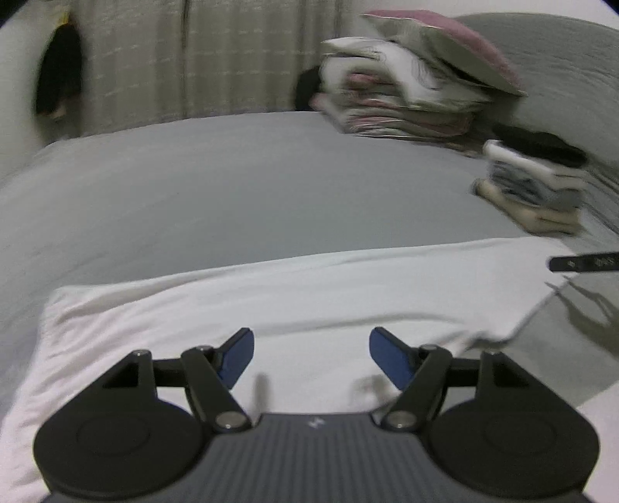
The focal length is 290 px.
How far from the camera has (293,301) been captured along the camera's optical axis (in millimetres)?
228

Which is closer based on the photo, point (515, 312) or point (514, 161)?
point (515, 312)

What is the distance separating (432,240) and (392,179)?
210 millimetres

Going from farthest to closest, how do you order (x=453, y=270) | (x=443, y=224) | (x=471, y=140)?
(x=471, y=140)
(x=443, y=224)
(x=453, y=270)

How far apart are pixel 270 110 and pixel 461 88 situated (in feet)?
5.511

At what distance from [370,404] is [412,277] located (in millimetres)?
141

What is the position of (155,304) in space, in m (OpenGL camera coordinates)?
(-0.134, -0.032, -0.208)

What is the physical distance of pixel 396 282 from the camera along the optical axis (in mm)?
255

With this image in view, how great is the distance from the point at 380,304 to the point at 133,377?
0.189 metres

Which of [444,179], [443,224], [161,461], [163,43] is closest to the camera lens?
[161,461]

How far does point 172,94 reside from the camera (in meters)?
1.706

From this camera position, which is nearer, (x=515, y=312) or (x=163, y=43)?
(x=515, y=312)

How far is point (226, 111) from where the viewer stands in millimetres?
1927

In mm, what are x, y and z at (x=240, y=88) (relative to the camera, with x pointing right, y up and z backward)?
(-592, 1363, -1860)

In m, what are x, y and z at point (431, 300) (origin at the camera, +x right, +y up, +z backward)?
(0.100, -0.031, -0.235)

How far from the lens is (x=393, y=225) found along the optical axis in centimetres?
35.1

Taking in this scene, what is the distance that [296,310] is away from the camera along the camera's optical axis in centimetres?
22.0

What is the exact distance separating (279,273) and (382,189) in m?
0.273

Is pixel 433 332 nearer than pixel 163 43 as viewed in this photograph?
Yes

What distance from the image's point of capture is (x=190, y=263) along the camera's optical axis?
26.1 centimetres

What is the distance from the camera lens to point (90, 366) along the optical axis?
0.148 m

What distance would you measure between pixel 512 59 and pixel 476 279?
101.6cm

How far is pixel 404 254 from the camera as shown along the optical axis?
29.6 cm
